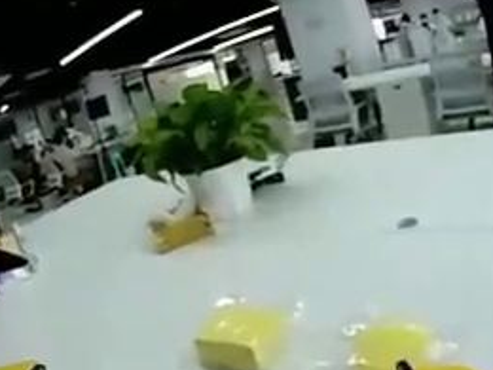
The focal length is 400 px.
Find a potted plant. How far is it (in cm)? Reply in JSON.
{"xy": [215, 148], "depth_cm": 89.1}
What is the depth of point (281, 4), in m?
5.231
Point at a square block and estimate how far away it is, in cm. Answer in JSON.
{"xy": [247, 338], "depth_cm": 41.9}
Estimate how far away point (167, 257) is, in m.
0.841
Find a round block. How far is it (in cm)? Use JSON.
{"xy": [391, 353], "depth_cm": 32.5}
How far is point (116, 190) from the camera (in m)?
1.846
